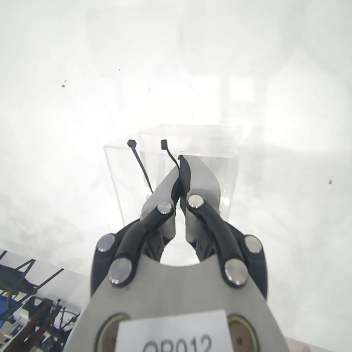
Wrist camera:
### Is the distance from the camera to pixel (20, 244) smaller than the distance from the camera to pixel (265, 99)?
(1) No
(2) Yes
1

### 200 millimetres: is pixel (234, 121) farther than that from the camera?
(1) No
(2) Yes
1

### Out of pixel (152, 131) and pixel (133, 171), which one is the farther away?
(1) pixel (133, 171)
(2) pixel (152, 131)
1

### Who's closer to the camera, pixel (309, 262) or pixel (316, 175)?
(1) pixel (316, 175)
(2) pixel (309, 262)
1

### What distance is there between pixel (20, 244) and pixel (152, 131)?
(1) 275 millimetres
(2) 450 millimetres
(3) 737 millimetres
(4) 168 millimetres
2

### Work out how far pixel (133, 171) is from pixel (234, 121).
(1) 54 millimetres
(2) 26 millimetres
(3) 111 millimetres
3

